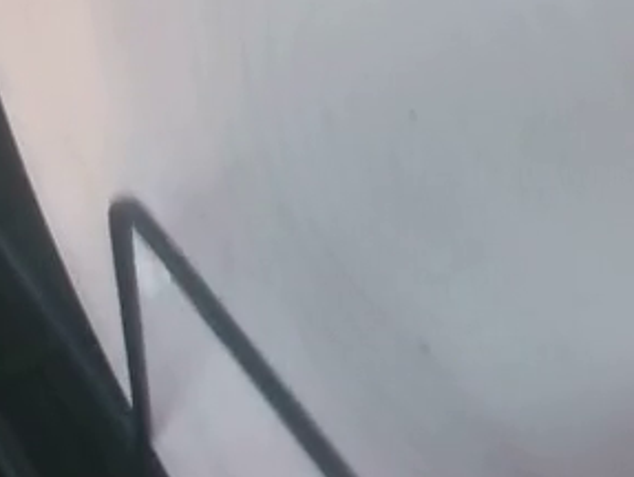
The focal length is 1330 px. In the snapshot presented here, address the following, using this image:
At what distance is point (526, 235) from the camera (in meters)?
0.16

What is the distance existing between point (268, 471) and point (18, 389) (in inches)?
2.43

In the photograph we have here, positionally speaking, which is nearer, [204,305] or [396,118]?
[396,118]

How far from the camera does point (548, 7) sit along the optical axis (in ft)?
0.45

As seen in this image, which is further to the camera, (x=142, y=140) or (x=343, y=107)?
(x=142, y=140)

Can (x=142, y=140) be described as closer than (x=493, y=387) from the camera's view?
No

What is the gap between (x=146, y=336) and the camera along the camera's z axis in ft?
0.80

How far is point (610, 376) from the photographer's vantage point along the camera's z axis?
0.15 metres

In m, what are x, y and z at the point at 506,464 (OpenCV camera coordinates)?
(0.026, 0.031, 0.180)

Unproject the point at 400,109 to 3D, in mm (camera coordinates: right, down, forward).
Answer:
(11, -17, 169)

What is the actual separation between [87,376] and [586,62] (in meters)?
0.15

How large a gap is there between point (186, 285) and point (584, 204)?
0.336 ft

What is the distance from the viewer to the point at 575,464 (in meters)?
0.17

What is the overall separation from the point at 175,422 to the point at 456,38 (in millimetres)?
116

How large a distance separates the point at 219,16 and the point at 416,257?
48mm

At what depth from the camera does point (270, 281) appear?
21.7cm

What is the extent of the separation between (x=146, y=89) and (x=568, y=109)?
4.00 inches

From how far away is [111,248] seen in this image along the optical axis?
0.25 m

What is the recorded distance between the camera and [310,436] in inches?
8.68

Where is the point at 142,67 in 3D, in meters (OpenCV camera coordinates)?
(-0.029, -0.028, 0.224)

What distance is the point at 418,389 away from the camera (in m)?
0.19
